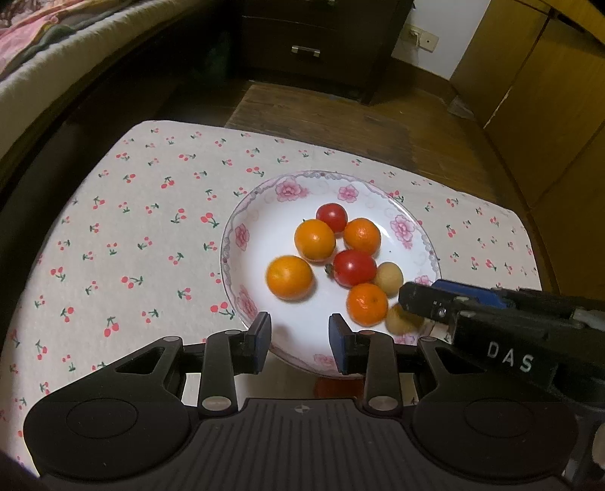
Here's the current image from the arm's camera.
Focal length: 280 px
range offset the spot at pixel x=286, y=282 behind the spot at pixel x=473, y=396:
14.8 cm
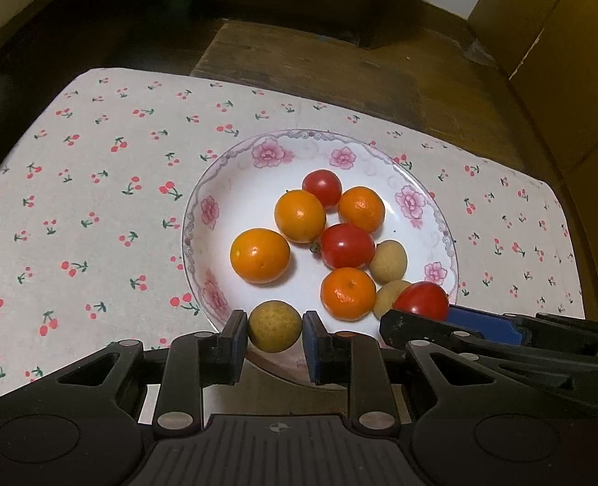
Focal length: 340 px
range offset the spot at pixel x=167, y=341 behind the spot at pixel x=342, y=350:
8.2 cm
